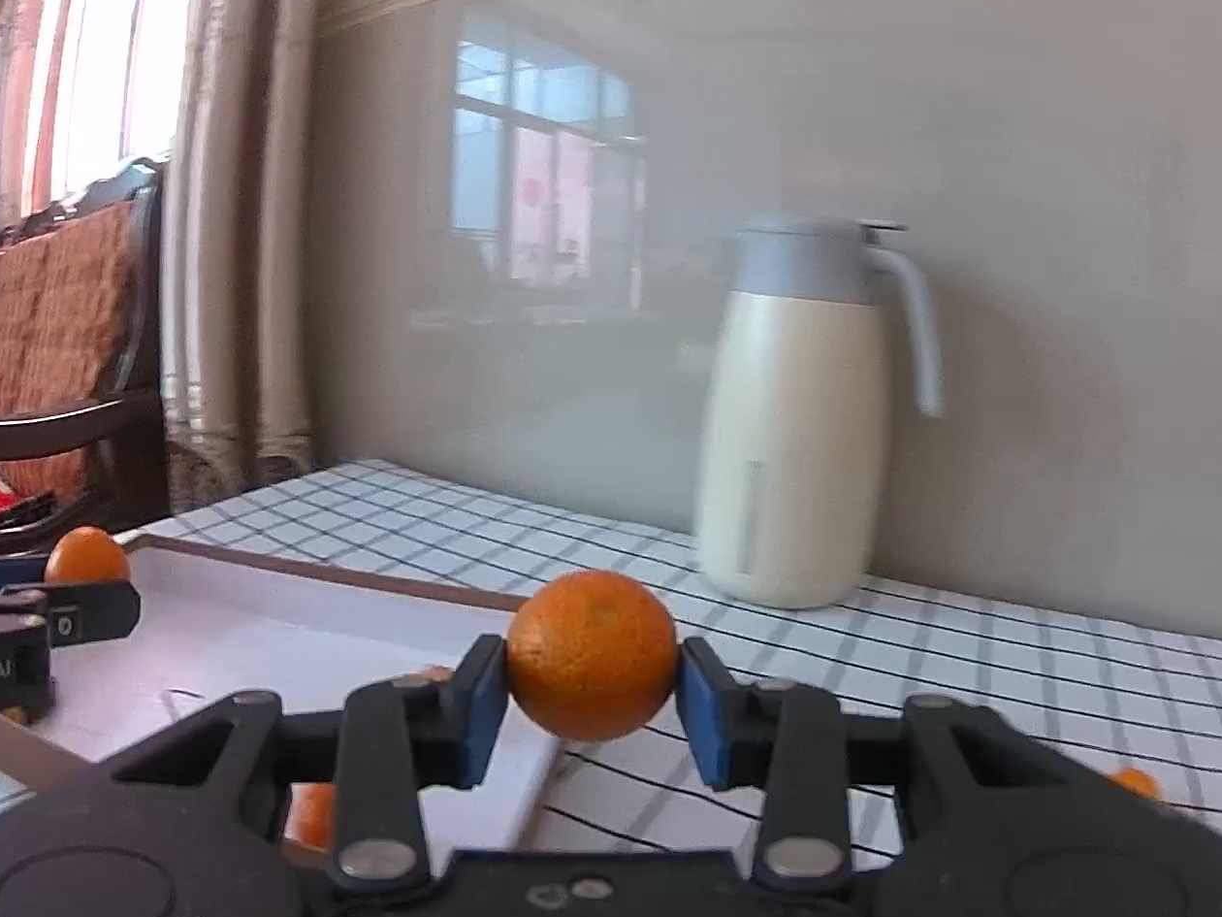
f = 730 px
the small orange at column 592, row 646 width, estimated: 3.1 cm
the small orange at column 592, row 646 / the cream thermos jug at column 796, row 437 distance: 36.9 cm
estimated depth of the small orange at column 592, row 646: 12.4 cm
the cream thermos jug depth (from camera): 46.3 cm
